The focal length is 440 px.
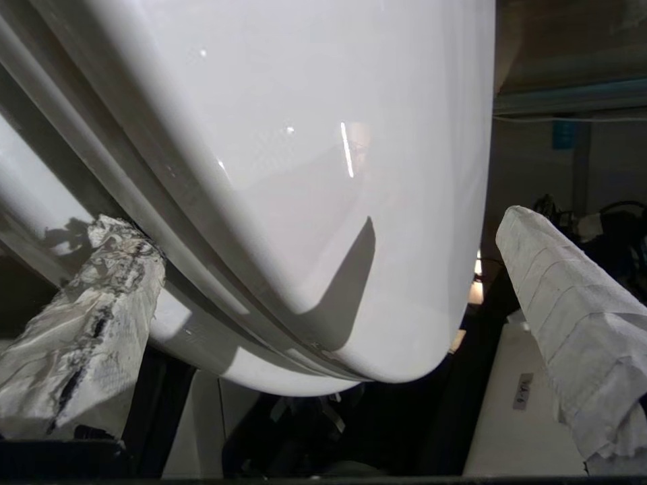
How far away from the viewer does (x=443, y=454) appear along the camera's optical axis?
0.35 meters

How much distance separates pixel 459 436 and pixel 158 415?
0.829 ft

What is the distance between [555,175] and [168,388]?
3.637ft

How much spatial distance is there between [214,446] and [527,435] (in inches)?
10.97

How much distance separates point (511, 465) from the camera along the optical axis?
12.44 inches

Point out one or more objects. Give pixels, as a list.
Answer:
- lid (294,169)

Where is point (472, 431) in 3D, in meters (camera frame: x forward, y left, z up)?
(0.355, -0.116, -0.149)

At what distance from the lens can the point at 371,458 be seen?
1.389 feet

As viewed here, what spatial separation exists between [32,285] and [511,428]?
51.8 cm

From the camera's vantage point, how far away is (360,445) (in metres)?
0.44

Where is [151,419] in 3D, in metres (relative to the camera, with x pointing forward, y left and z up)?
(0.374, 0.150, -0.154)

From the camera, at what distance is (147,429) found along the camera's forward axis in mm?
371

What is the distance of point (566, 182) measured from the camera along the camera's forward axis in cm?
116.0

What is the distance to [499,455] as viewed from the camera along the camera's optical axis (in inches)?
12.79

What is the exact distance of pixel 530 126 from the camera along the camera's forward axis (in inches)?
45.68
